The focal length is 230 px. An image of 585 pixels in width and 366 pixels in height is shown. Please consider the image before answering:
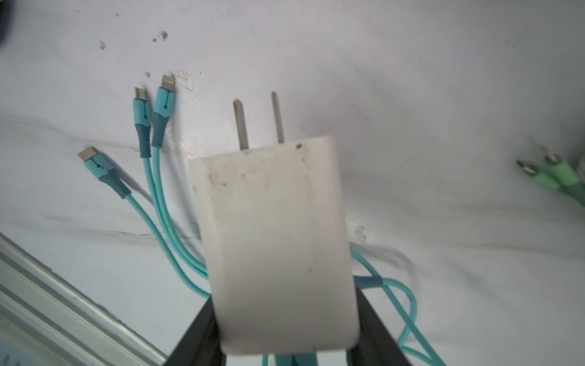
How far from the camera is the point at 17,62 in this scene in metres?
0.135

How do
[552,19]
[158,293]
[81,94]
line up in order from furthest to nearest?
[158,293] → [81,94] → [552,19]

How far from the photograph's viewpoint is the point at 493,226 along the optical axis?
5.51 inches

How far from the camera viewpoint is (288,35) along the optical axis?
0.391ft

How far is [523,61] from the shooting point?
115mm

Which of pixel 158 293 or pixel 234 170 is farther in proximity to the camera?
pixel 158 293

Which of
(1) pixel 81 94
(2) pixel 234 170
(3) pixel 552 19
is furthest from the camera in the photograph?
(1) pixel 81 94

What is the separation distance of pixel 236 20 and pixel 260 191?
3.99 inches

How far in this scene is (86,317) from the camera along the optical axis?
191mm

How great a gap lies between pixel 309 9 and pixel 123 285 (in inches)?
8.42

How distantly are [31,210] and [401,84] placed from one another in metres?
0.258

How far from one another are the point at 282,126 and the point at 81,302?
8.18 inches

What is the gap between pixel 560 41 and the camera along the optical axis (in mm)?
111

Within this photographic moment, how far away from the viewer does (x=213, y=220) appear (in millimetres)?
65

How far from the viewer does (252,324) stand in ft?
0.222

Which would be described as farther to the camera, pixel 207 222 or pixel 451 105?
pixel 451 105

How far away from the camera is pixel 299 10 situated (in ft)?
0.378

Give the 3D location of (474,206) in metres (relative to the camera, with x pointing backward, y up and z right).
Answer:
(-0.137, -0.012, 0.103)

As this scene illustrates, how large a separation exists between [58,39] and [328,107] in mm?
161

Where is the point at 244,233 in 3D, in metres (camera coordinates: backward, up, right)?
(-0.065, -0.013, -0.013)

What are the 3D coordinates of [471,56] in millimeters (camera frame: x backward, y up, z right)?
(-116, 59, 89)

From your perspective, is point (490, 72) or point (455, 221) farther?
point (455, 221)

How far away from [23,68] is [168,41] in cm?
9.8
